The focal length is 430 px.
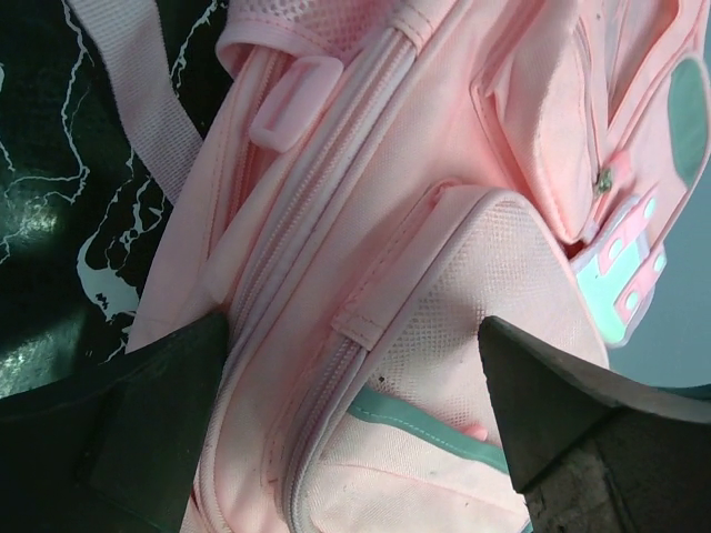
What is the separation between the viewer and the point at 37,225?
140 millimetres

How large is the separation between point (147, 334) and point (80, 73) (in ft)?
0.287

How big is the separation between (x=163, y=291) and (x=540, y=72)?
14.2cm

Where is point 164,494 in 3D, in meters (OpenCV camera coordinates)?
(-0.046, 0.053, 0.102)

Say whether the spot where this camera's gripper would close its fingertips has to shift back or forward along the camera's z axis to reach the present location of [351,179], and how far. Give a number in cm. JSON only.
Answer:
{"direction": "back", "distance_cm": 2.2}

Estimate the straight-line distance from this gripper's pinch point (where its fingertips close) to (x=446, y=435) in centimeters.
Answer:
5.3

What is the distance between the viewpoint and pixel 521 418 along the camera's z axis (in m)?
0.111

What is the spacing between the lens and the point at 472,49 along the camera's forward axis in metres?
0.137

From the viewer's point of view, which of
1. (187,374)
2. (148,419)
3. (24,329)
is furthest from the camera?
(24,329)

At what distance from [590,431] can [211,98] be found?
0.169 metres

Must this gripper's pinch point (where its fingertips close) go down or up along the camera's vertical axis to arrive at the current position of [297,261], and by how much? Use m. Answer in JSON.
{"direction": "up", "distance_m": 0.022}

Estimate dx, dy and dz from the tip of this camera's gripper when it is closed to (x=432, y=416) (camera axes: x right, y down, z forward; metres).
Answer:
(0.028, 0.031, 0.001)

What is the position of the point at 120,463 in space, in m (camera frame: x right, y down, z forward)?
(-0.046, 0.037, 0.082)

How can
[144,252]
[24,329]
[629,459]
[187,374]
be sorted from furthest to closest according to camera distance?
[144,252] → [24,329] → [187,374] → [629,459]

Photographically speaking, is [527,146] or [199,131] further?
[199,131]

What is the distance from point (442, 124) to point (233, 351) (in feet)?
0.322

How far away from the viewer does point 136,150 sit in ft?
0.514

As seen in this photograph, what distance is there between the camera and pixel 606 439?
0.244 feet

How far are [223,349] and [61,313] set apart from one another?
0.200 ft

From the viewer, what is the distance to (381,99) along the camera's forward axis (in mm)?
123

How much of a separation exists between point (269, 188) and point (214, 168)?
2.2 centimetres

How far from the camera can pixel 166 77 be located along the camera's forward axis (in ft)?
0.518

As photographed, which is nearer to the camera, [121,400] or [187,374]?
[121,400]

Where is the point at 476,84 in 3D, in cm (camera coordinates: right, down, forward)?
(3.9, -6.2, 14.3)

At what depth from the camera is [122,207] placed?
0.517ft

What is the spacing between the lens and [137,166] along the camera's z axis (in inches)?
6.22

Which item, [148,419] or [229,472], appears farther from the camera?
[229,472]
